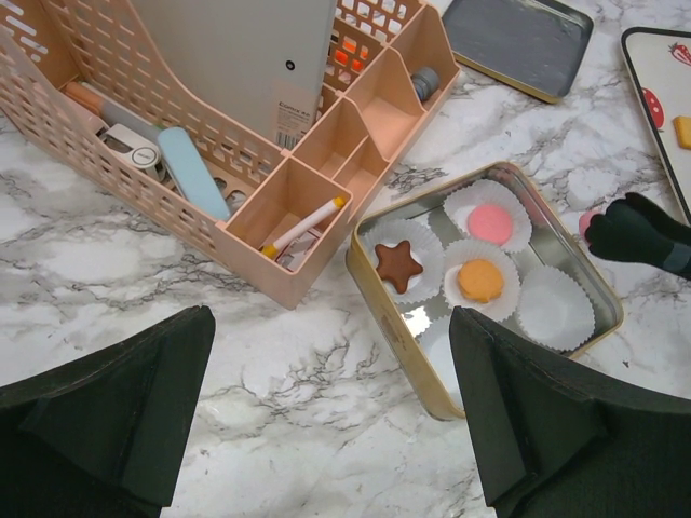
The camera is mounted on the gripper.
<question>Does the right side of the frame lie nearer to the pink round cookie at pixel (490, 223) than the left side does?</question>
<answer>Yes</answer>
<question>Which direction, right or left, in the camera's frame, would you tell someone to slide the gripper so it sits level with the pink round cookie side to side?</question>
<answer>Right</answer>
